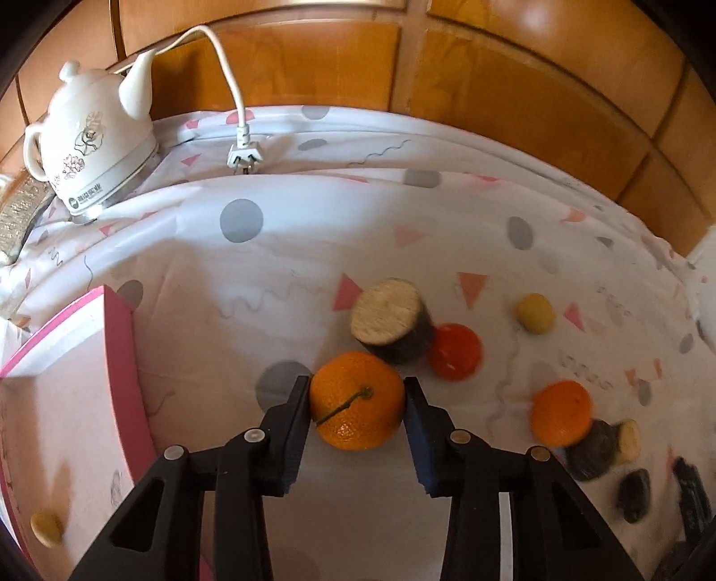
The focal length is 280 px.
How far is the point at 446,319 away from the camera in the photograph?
0.158m

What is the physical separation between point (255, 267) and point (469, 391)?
14.3 centimetres

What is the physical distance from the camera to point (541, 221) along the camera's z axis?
199 mm

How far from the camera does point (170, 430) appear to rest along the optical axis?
0.351 feet

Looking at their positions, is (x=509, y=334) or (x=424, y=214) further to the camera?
(x=424, y=214)

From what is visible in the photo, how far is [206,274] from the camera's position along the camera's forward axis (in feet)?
0.504

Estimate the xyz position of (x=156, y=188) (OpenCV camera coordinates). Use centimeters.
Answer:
(-20.2, -12.5, 20.4)

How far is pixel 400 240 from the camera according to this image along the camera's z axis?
18.5 centimetres

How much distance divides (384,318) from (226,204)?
132mm

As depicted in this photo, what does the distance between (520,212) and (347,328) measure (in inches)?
7.19

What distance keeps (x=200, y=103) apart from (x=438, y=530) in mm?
464

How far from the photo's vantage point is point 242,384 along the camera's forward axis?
0.408 ft

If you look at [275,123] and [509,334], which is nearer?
[509,334]

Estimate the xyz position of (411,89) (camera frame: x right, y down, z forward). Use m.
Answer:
(0.062, -0.246, 0.227)

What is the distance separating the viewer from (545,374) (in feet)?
0.481

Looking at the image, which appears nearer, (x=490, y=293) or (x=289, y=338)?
(x=289, y=338)

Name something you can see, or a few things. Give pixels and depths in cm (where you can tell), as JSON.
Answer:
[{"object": "red tomato", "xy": [455, 352], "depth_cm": 12.6}, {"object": "white kettle", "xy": [96, 139]}, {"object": "pink-rimmed tray", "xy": [119, 349]}, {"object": "small yellow fruit", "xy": [44, 528]}, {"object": "large orange", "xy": [356, 406], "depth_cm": 9.3}]

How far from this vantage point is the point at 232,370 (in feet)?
0.418
